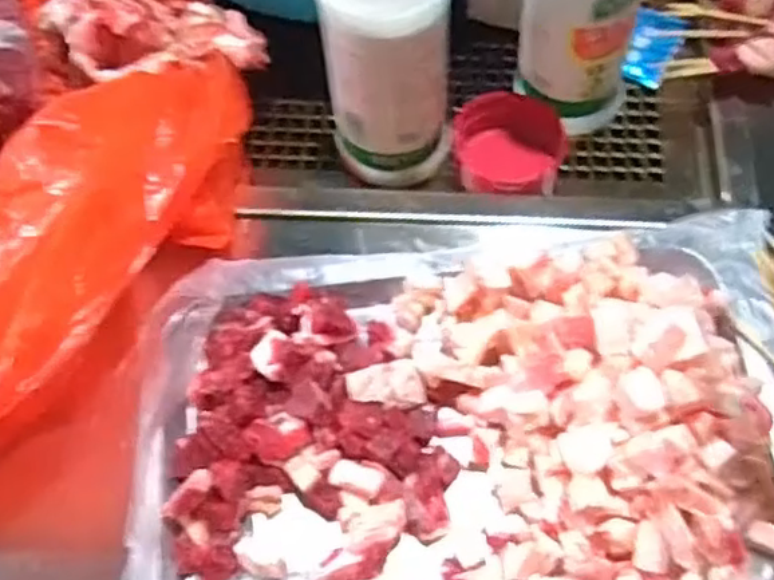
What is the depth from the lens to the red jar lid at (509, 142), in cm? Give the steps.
Edge pixels: (452, 142), (567, 142)
Actual size parallel to the image plane ≈ 6.9 cm
Apparent size = 567 − 452 = 115 px
Focal length ≈ 830 px
Distance = focal length × actual size ÷ apparent size = 830 × 6.9 ÷ 115 = 49.8 cm
